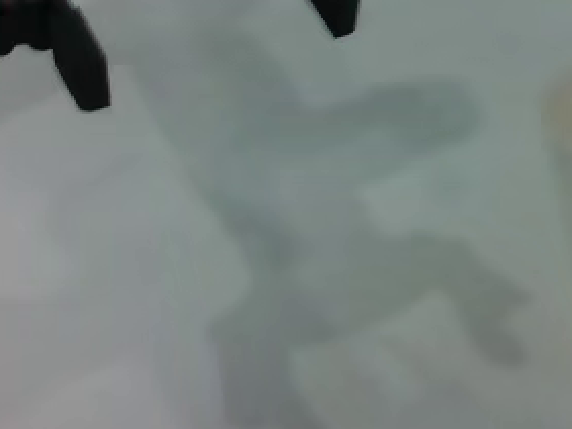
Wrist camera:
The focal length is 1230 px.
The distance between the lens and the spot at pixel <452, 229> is 46.1 cm.
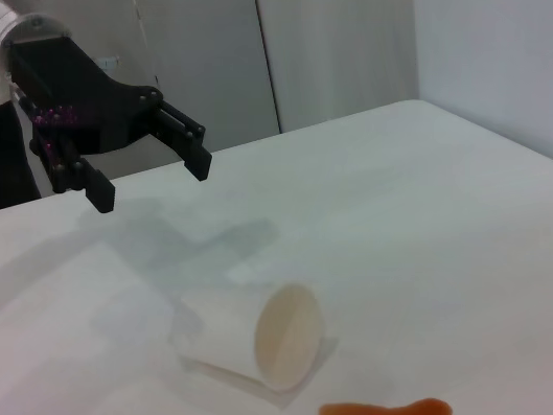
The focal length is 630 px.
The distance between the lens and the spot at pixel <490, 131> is 75.4 cm.
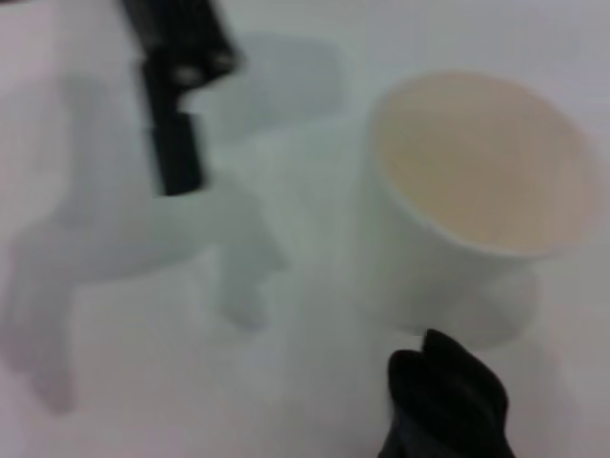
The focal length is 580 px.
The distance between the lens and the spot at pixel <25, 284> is 22.1 cm.
